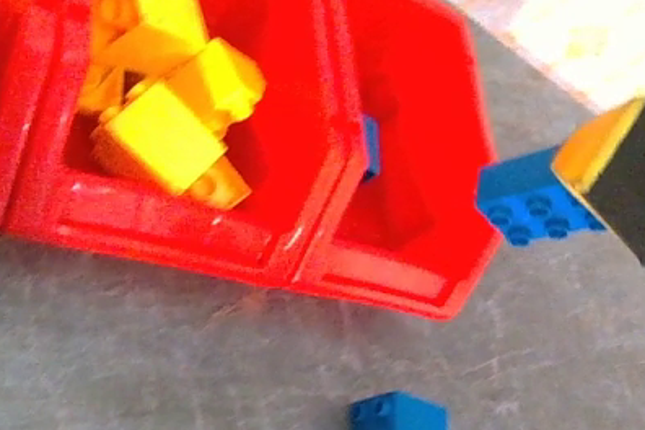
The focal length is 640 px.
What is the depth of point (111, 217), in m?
0.236
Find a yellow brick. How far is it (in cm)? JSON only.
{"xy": [155, 140], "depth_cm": 25.2}
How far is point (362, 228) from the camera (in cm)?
38.2
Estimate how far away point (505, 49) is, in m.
0.617
